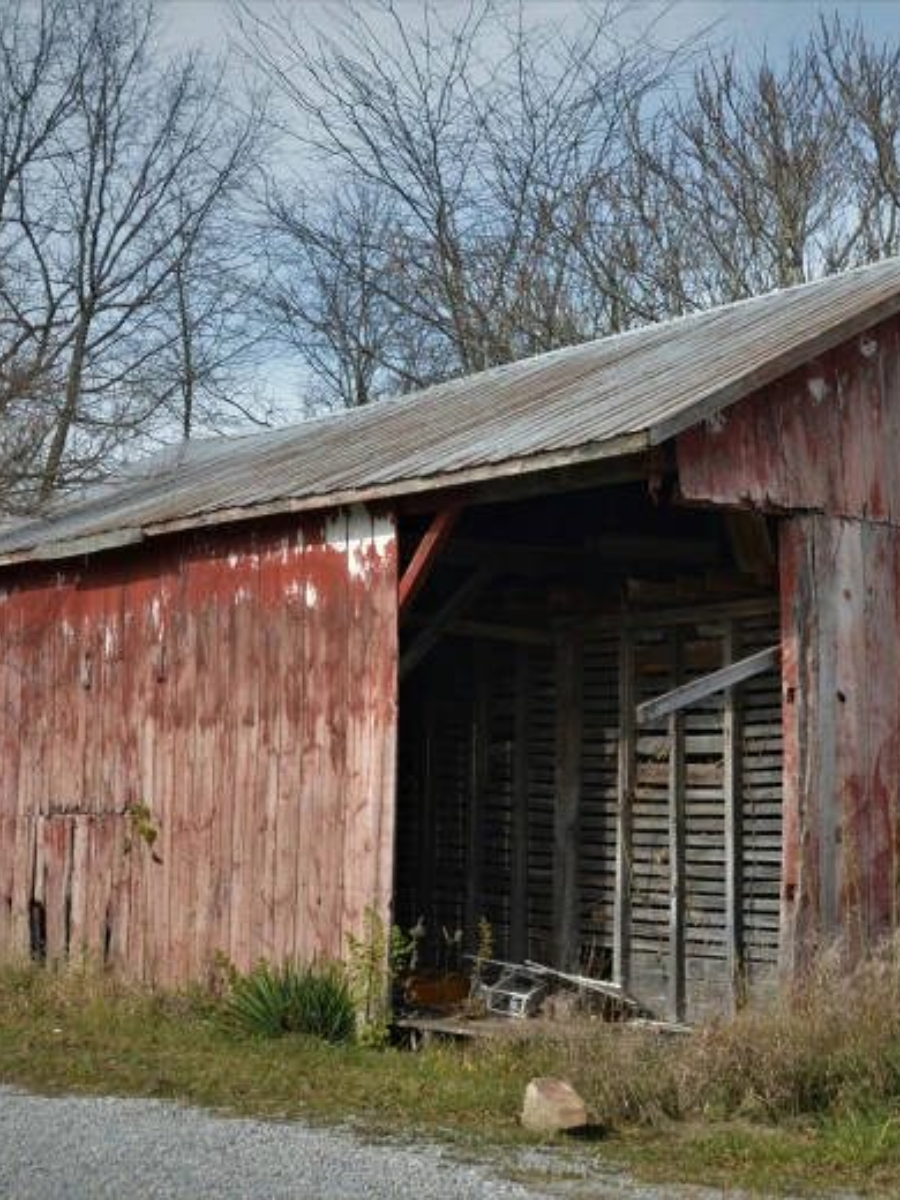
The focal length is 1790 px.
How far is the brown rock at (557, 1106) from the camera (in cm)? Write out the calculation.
Edges: (520, 1121), (602, 1121)
Actual span ≈ 37.6 cm
Span in the image = 602 - 520 = 82 px
Depth = focal length · actual span / span in the image = 1790 · 37.6 / 82 = 820.8 cm
